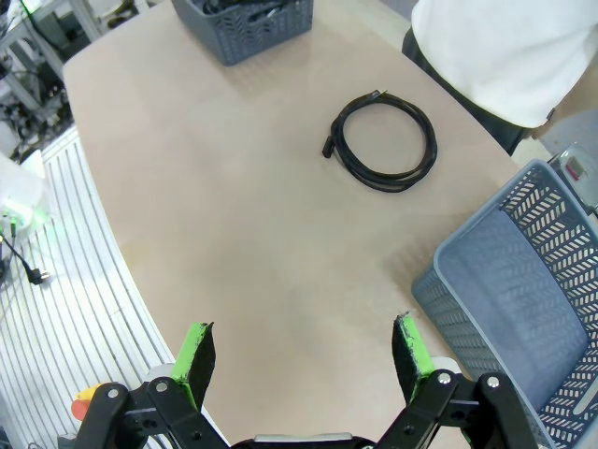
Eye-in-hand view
Which is more close to camera, the surface at (x=410, y=40) or the surface at (x=468, y=269)?
=> surface at (x=468, y=269)
What distance is the surface at (x=237, y=54) from the camera at (cm)? Just the number.
=> 54.9
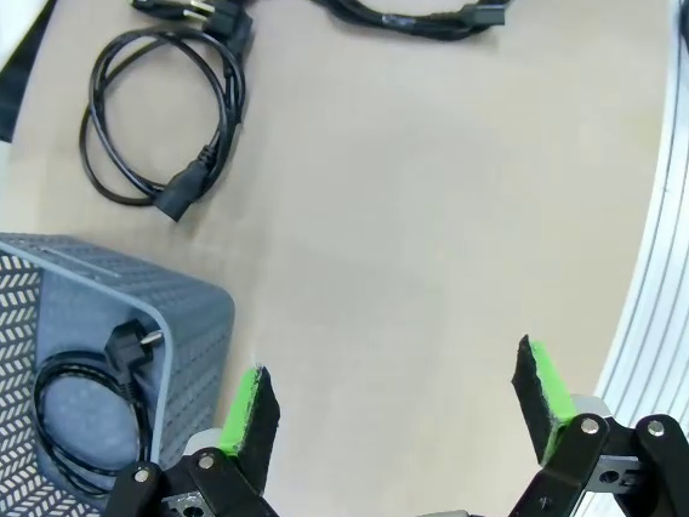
What distance is the surface at (x=473, y=157) from the camera at (cm)? Just the number.
=> 31.4
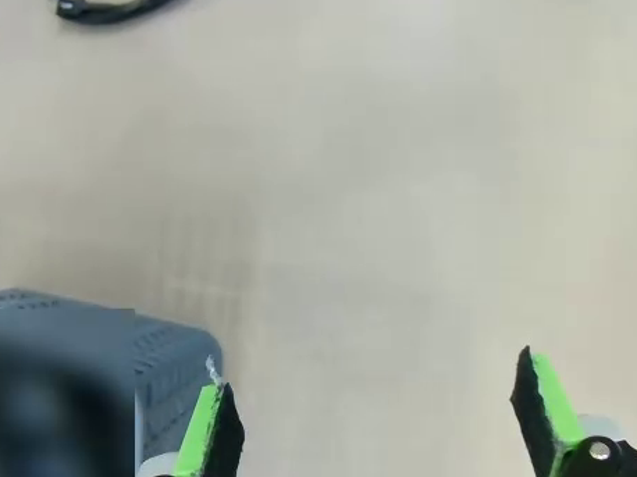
What distance is the surface at (x=239, y=142) from the camera at (cm)? Just the number.
=> 32.2
